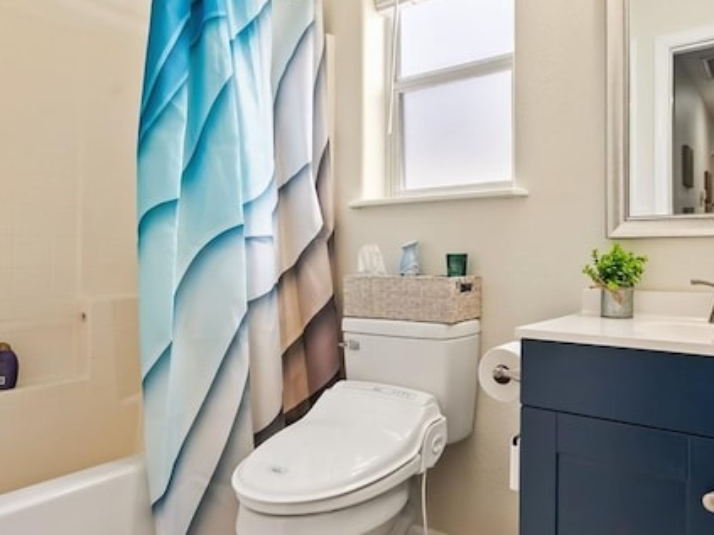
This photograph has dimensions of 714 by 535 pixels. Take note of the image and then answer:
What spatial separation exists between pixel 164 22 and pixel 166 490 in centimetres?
124

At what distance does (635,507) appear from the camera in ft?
2.95

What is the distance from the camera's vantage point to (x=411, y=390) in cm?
149

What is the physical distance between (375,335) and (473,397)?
1.18 feet

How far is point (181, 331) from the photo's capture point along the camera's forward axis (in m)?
1.47

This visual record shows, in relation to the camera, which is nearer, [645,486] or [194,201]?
[645,486]

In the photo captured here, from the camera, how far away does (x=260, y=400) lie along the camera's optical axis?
1646mm

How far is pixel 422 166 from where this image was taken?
1.88 metres

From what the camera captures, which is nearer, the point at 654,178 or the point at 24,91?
the point at 654,178

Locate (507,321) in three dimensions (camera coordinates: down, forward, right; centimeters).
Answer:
(16, 152, 46)

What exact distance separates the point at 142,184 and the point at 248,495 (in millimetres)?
827

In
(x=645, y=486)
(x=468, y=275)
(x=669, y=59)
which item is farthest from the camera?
(x=468, y=275)

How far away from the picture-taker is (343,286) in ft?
5.86

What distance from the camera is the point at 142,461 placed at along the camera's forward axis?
1.48m

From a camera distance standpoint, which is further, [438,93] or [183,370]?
[438,93]

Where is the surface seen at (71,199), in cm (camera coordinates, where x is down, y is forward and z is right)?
(-26, 211, -107)

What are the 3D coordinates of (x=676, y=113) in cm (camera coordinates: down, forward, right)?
(-40, 125, 83)

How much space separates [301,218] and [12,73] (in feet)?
3.82

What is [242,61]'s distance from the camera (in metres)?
1.60

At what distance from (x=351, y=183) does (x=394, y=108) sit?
0.33 meters

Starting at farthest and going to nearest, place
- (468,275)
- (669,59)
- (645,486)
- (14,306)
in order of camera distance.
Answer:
1. (14,306)
2. (468,275)
3. (669,59)
4. (645,486)

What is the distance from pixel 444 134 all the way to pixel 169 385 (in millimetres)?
1193

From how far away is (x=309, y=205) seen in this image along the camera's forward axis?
181 centimetres
